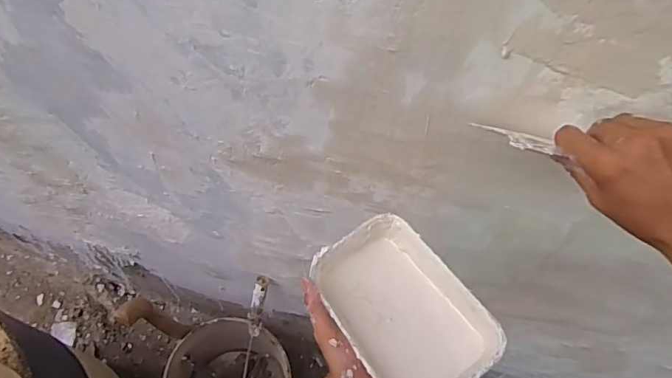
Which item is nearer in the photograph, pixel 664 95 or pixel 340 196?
pixel 664 95

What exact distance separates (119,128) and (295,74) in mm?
341

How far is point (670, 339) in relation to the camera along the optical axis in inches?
33.82

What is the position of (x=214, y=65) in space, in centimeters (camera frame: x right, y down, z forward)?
(-13.7, -13.7, 53.2)

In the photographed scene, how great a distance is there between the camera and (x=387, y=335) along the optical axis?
1.590 ft

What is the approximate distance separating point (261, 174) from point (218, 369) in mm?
1030

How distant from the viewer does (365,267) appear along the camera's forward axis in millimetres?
511

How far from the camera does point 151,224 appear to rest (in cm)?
101.2

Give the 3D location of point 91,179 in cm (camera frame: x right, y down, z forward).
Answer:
(-47.6, -2.0, 88.8)

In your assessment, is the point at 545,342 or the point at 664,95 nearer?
the point at 664,95

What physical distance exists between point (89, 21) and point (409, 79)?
35.4 cm

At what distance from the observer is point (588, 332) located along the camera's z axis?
92.6 centimetres

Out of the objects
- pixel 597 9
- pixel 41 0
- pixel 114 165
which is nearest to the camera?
pixel 597 9

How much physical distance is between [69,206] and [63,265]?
0.601 metres

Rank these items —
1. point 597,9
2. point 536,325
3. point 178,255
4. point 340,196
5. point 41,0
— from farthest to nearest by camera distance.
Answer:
point 178,255 → point 536,325 → point 340,196 → point 41,0 → point 597,9

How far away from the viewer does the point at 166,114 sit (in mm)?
637

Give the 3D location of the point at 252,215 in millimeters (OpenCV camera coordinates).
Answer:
(-151, 47, 843)

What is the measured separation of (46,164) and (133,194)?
18.0 centimetres

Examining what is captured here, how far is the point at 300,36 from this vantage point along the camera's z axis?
1.552 ft

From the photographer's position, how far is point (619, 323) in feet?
2.828

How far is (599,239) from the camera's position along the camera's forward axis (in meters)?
0.662

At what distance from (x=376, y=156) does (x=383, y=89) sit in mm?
123

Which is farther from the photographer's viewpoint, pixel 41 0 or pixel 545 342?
pixel 545 342
